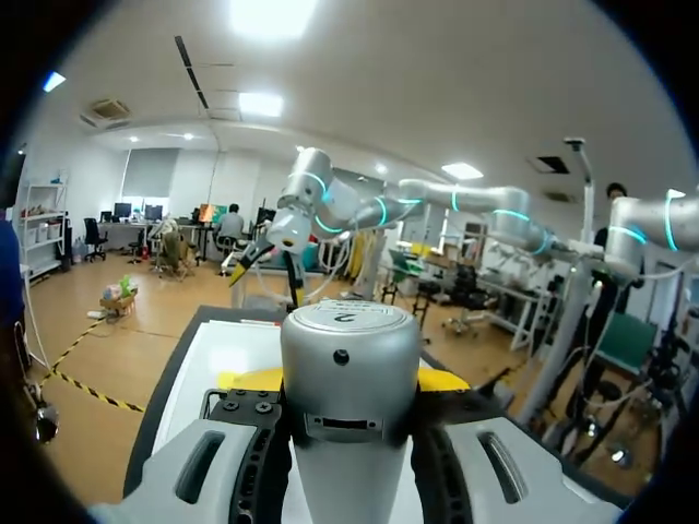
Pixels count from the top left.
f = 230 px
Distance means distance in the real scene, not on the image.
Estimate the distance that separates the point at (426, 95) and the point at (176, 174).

I'd say 482.7 centimeters.

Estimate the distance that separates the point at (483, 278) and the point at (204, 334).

I'd say 358.9 centimeters.

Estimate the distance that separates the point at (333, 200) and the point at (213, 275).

I'd say 364.9 centimeters.

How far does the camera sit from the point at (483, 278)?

The depth is 318.9 centimeters.

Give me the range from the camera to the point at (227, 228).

Maybe 341.9 centimeters.

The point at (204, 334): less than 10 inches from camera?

No.

